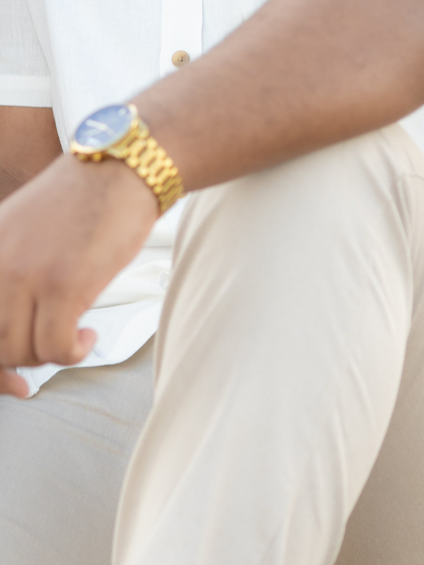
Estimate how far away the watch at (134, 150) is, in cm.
246.4
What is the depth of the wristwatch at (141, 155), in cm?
246.4
